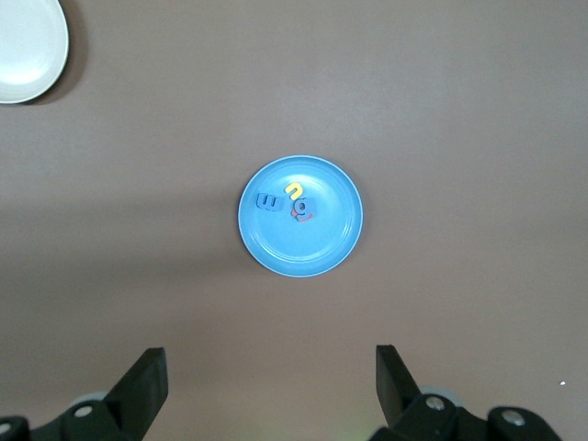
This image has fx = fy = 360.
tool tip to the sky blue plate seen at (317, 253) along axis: 43.0 cm
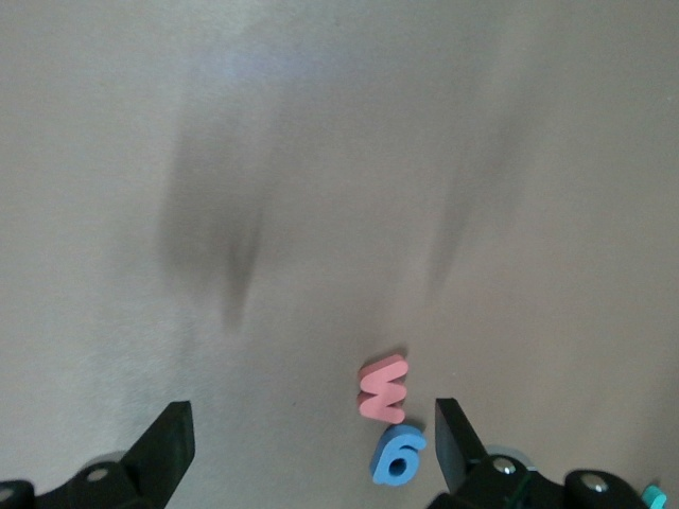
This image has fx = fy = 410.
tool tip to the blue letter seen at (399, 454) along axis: 4.7 cm
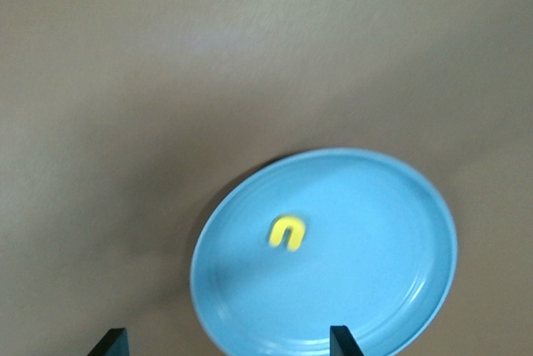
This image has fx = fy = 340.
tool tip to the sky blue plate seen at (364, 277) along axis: 11.3 cm
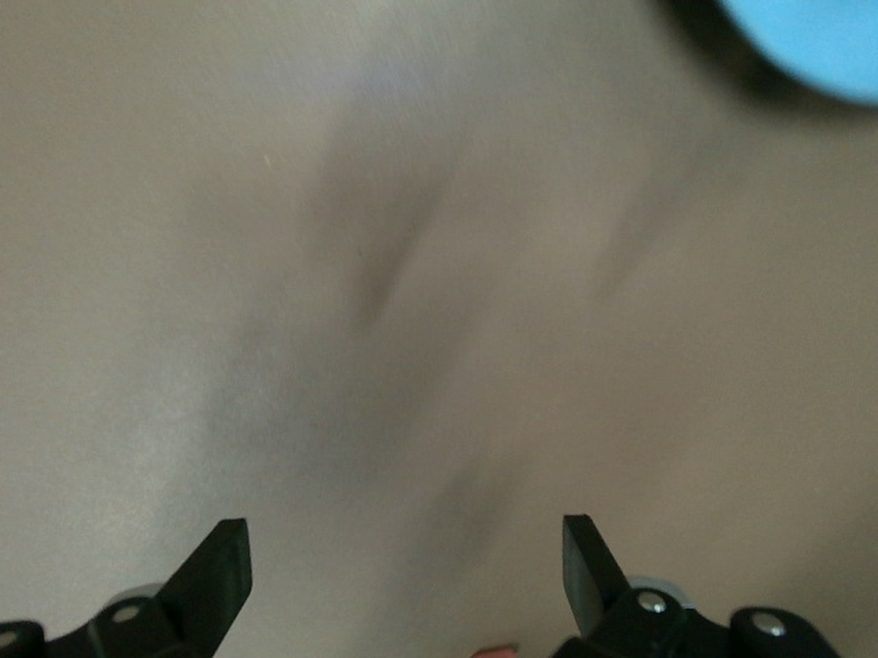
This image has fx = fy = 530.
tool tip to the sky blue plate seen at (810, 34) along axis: 3.8 cm
